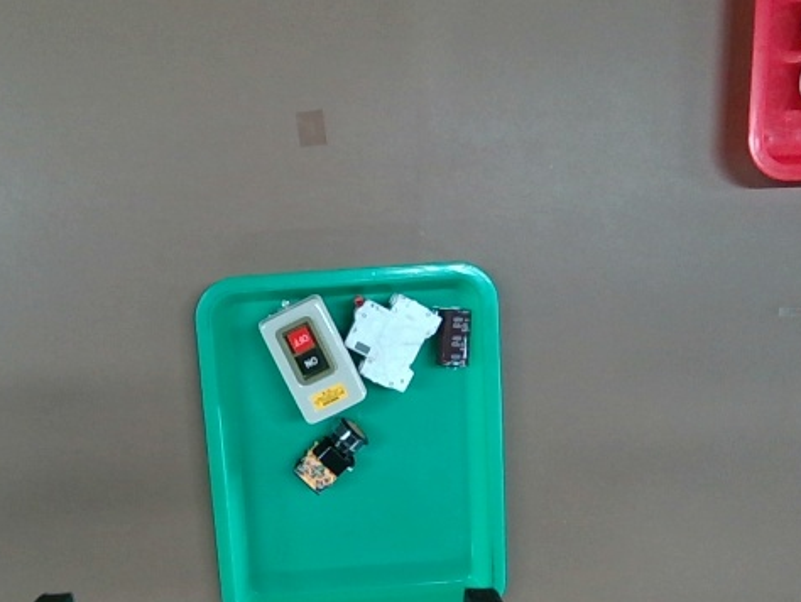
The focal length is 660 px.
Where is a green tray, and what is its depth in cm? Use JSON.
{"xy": [350, 594], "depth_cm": 62.6}
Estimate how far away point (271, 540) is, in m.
0.625
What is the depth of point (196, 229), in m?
0.583
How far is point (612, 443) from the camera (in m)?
0.618
